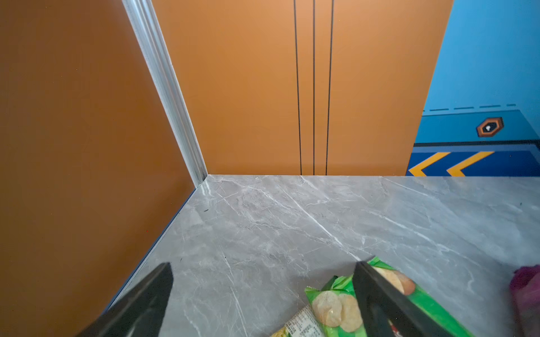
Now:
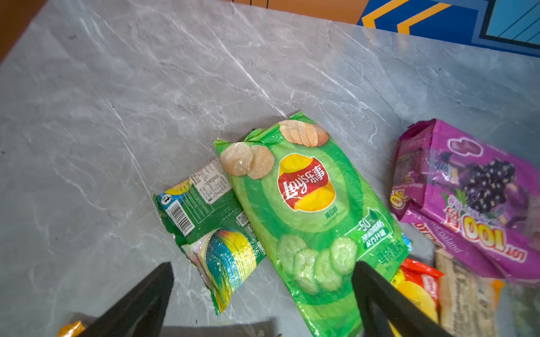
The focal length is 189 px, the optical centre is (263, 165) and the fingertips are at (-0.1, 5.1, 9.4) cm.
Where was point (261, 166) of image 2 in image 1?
[351, 317]
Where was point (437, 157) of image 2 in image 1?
out of view
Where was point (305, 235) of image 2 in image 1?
out of view
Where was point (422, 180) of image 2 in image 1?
out of view
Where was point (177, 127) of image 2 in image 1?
[270, 273]
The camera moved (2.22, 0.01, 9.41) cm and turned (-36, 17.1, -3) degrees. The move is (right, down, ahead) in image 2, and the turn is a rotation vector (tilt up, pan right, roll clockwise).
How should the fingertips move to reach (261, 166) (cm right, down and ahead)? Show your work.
Match in image 1: (351, 317)
Lens distortion: small, but non-square pixels can throw off triangulation
Depth by eye ≈ 22.0 cm
Right of the camera = (x - centre x) * depth / focal length = (261 - 263) * 22.0 / 189 = -0.2 cm
Down from the camera = (y - centre y) * depth / focal length = (166 - 165) * 22.0 / 189 = 0.1 cm
Offset = (right, down, depth) - fingertips = (-0.2, 0.1, 22.0) - (-0.1, 5.1, 9.4) = (-0.1, -5.0, 12.6) cm
Between the fingers? no
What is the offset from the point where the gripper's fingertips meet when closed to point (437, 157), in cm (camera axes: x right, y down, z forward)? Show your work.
Match in image 1: out of view, so can't triangulate
Depth by eye ≈ 22.7 cm
Right of the camera ≈ 21.0 cm
Down from the camera ≈ -0.8 cm
Offset = (right, down, depth) - fingertips = (21.0, -0.8, 22.7) - (-0.1, 5.1, 9.4) = (21.1, -5.9, 13.3) cm
Between the fingers? no
